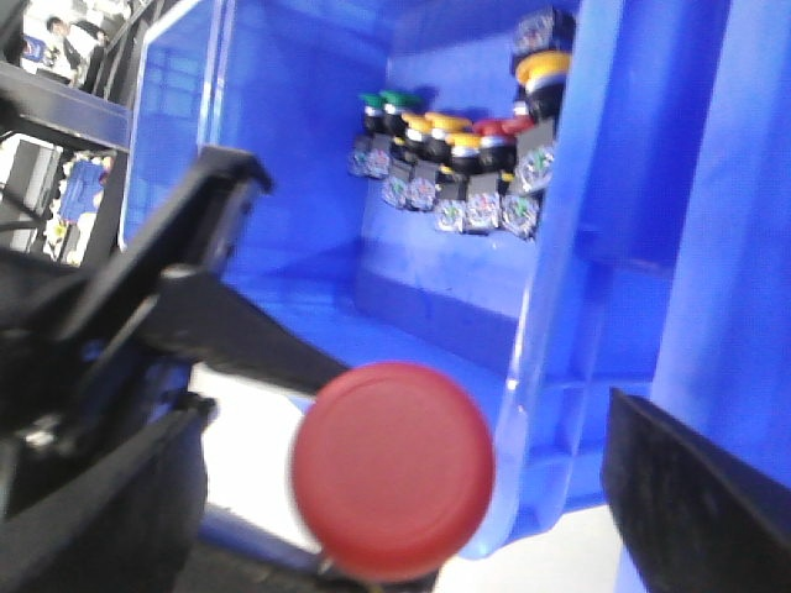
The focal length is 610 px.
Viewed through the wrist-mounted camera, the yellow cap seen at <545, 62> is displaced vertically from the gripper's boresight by 6.6 centimeters up.
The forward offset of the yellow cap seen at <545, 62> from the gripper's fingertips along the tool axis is 27.1 centimeters.
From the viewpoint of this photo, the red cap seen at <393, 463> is 10.4 centimeters away.
